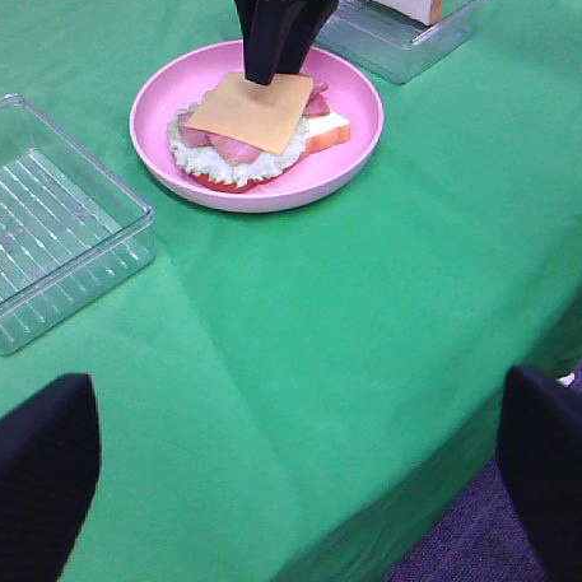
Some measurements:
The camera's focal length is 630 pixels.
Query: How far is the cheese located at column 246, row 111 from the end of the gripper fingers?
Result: Distance is 0.424 m.
